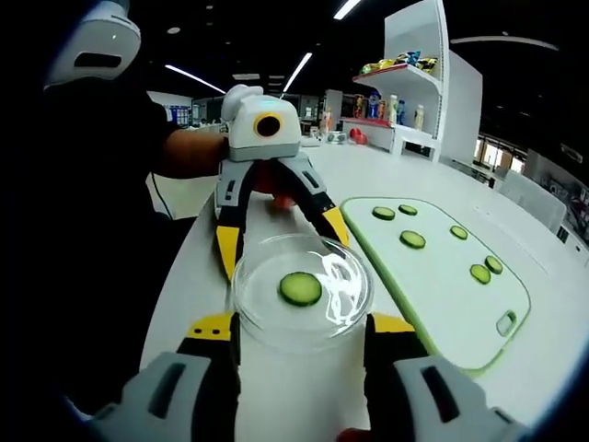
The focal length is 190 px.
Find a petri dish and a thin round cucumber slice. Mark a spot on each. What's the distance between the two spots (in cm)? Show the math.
Petri dish: at (289, 327), depth ≈ 11.5 cm
Thin round cucumber slice: at (299, 289), depth ≈ 14.0 cm
Gap across the image ≈ 2.0 cm
Depth gap = 14.0 − 11.5 = 2.5 cm
Straight-line distance = √(gap across the image² + depth gap²) = √(2.0² + 2.5²) = 3.2 cm
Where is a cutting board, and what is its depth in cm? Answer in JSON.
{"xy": [456, 313], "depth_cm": 11.3}
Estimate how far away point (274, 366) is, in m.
0.09
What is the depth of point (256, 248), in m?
0.16
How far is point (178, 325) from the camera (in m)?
0.10
